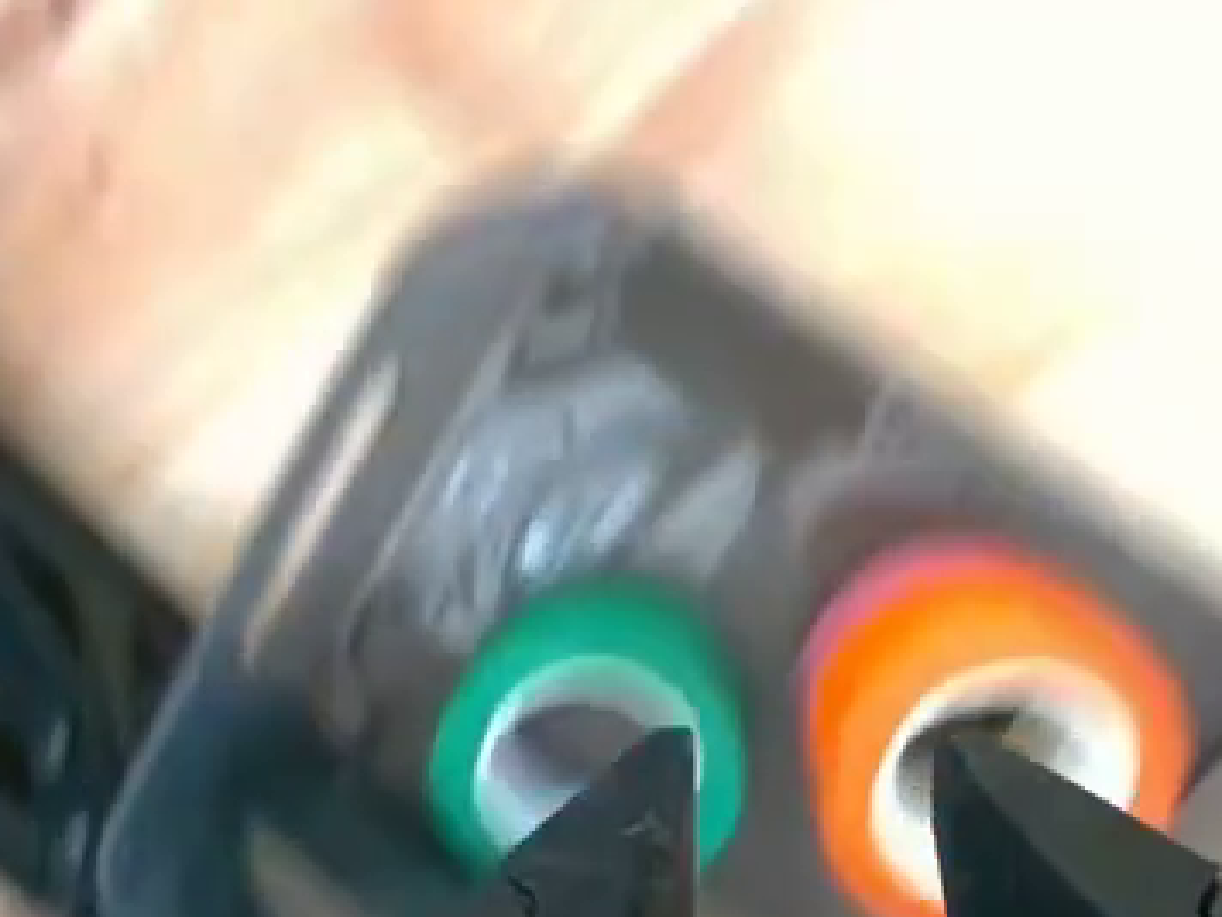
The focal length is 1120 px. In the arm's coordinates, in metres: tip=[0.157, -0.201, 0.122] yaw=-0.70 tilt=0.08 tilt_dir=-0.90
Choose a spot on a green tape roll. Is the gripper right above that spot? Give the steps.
Green tape roll: at (612, 650)
Going straight down, the gripper lands at: (709, 465)
Gap right in the picture: about -0.020 m
Gap up in the picture: about -0.030 m
Picture right, in the arm's axes = (cos(yaw), sin(yaw)) = (cos(-0.70), sin(-0.70)) = (0.765, -0.644)
Picture up, in the arm's axes = (-sin(yaw), cos(yaw)) = (0.644, 0.765)
Move = gap right * picture right + gap up * picture up = -0.020 * (0.765, -0.644) + (-0.030) * (0.644, 0.765) = (-0.035, -0.010) m
Goal = tip + move = (0.157, -0.201) + (-0.035, -0.010) = (0.122, -0.211) m
Length of the move = sqrt((-0.035)^2 + (-0.010)^2) = 0.036 m
Lined up (within 0.02 m)? 0.036 >= 0.02, so no
